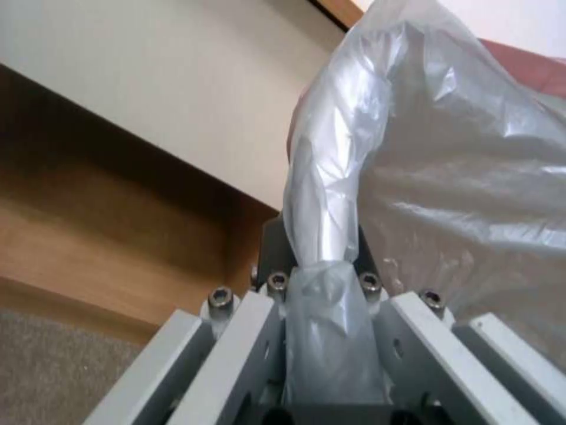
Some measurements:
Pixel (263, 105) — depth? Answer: 24.7 centimeters
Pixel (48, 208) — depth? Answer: 39.9 centimeters
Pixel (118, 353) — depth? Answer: 40.7 centimeters
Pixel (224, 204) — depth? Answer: 60.0 centimeters
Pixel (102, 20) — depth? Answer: 20.7 centimeters
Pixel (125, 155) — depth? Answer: 53.0 centimeters
